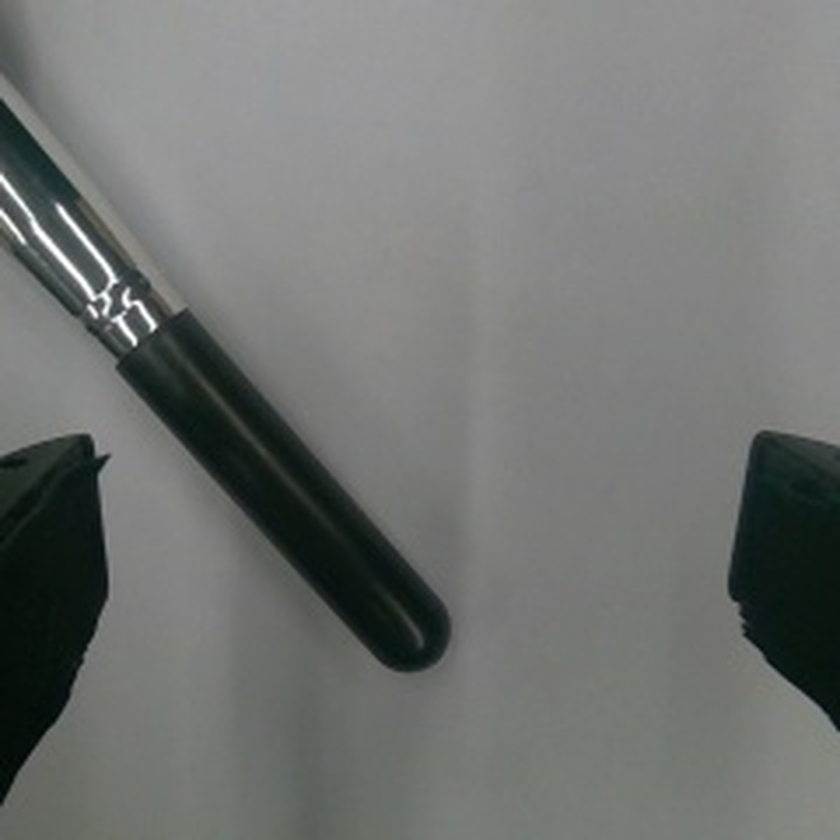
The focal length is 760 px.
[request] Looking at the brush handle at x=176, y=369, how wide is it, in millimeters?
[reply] 15mm.
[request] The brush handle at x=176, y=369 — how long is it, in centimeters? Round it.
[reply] 8cm.
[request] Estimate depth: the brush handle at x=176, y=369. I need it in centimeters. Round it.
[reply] 13cm.
